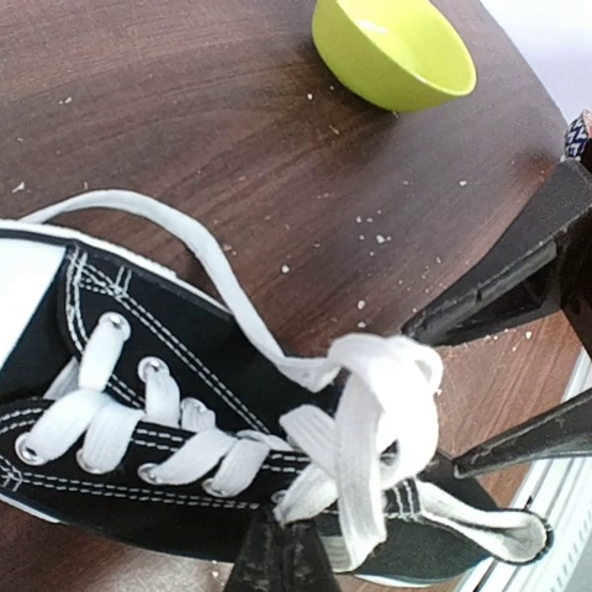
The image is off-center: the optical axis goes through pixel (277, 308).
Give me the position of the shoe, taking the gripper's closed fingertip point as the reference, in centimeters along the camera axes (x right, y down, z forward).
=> (-3.8, -2.7, 0.7)
